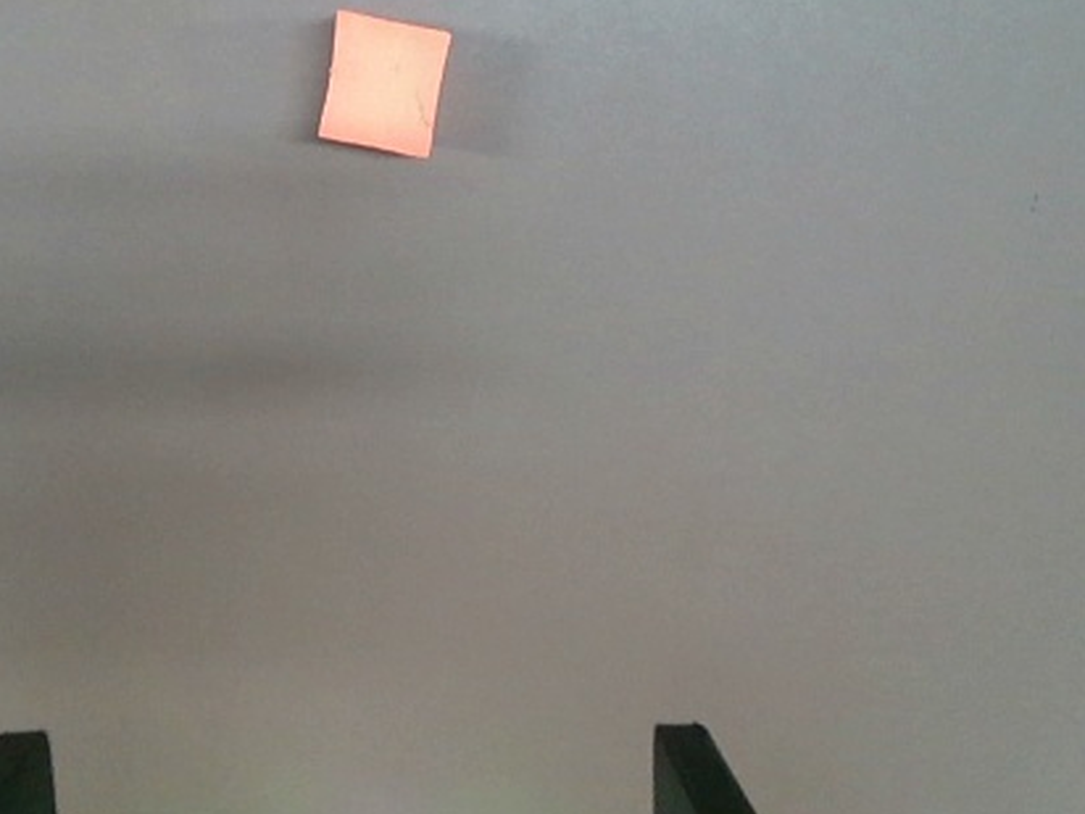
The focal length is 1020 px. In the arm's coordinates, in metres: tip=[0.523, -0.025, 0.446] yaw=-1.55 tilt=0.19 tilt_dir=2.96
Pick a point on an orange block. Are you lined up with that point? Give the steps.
Orange block: at (383, 82)
Going straight down, the gripper lands at: (426, 238)
Offset right in the picture ≈ -0.022 m
Offset up in the picture ≈ 0.089 m
Picture right, in the arm's axes = (cos(yaw), sin(yaw)) = (cos(-1.55), sin(-1.55)) = (0.021, -1.000)
Picture up, in the arm's axes = (-sin(yaw), cos(yaw)) = (1.000, 0.021)
Move = offset right × picture right + offset up × picture up = -0.022 × (0.021, -1.000) + 0.089 × (1.000, 0.021) = (0.089, 0.024) m
Goal = tip + move = (0.523, -0.025) + (0.089, 0.024) = (0.612, -0.001) m
Distance to move = √(0.089² + 0.024²) = 0.092 m
Lined up (within 0.02 m)? 0.092 ≥ 0.02, so no
